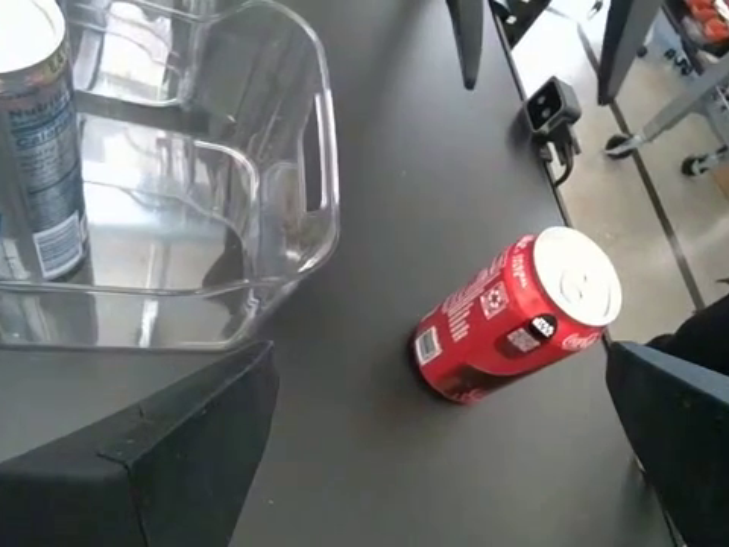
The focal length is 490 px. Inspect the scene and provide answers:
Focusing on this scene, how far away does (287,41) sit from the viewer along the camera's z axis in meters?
0.284

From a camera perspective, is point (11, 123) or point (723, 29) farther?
point (723, 29)

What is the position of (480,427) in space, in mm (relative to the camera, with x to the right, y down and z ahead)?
(76, 100, 313)

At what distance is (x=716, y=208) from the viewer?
2.292 metres

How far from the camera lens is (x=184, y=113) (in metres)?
0.339

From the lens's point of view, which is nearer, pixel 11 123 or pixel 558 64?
pixel 11 123

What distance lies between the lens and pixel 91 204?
28.7 centimetres

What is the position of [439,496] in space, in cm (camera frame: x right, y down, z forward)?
(4.4, 13.0, 28.3)

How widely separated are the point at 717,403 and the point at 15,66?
0.197 meters

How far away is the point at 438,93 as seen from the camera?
0.461 metres

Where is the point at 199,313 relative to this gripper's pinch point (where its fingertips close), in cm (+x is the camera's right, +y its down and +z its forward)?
(-9.5, -0.1, 13.1)

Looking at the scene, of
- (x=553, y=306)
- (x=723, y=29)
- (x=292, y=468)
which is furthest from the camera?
(x=723, y=29)

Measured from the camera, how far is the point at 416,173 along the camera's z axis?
0.399 m

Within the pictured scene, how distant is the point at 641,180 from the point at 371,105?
2150 millimetres

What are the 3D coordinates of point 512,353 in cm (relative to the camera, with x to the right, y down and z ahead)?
(7.6, 4.1, 24.5)

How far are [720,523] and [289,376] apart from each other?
0.766 feet

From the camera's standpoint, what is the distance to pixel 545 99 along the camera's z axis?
476 millimetres

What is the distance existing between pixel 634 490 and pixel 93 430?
37.7 cm

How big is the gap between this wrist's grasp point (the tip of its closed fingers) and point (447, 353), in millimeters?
178

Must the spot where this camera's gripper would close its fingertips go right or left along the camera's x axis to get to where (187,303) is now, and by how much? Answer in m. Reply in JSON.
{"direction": "left", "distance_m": 0.096}

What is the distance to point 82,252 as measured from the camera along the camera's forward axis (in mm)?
261

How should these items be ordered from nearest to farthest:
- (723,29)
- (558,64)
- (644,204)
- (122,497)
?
(122,497) → (644,204) → (558,64) → (723,29)

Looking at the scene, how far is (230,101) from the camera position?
1.070 feet

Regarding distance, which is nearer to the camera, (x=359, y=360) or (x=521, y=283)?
(x=521, y=283)

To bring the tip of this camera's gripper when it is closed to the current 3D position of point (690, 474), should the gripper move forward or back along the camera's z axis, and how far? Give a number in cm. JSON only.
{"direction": "back", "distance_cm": 3.2}

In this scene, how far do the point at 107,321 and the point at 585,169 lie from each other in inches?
82.50
